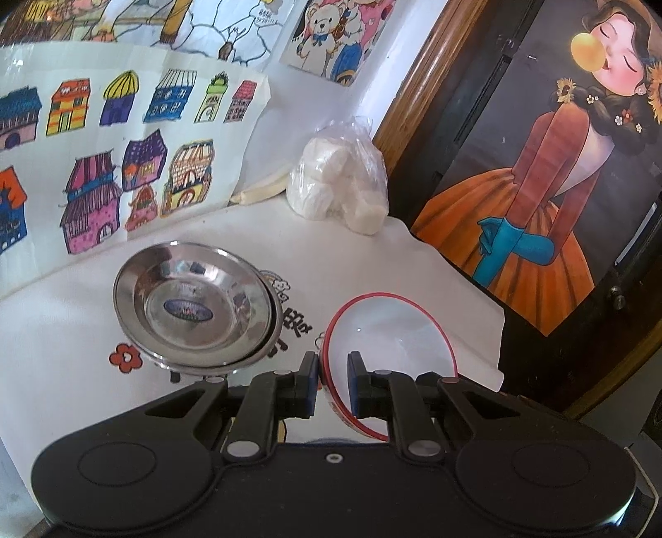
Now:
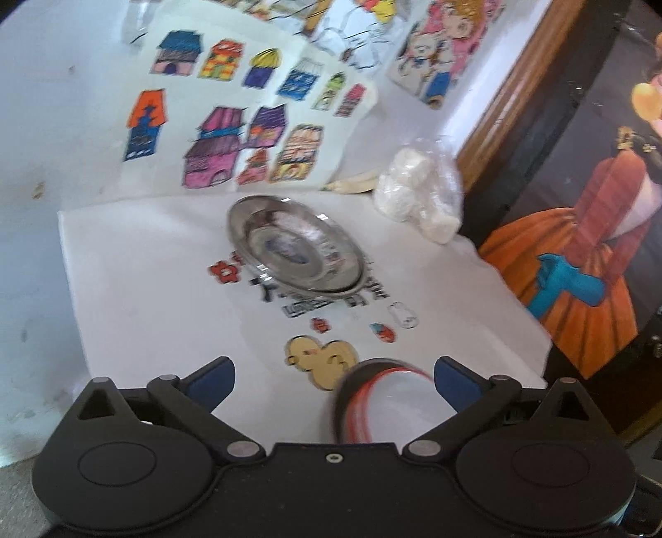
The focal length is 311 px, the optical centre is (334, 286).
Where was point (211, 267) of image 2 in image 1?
[112, 354]
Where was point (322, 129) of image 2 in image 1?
[211, 142]
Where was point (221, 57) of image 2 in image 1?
[66, 104]
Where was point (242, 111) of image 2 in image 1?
[109, 154]
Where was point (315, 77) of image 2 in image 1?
[190, 87]
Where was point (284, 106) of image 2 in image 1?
[158, 132]
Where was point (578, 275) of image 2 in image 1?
[524, 235]
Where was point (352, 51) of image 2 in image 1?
[232, 44]
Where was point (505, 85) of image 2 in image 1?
[425, 48]
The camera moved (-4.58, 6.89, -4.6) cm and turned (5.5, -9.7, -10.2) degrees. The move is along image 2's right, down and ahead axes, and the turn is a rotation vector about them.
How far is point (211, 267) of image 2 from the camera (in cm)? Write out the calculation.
Match in image 1: (112, 354)
Lens distortion: too large to triangulate
Depth by eye ≈ 28.8 cm
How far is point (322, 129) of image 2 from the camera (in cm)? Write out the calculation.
Match in image 1: (211, 142)
Lens distortion: too large to triangulate
Depth by eye ≈ 43.4 cm
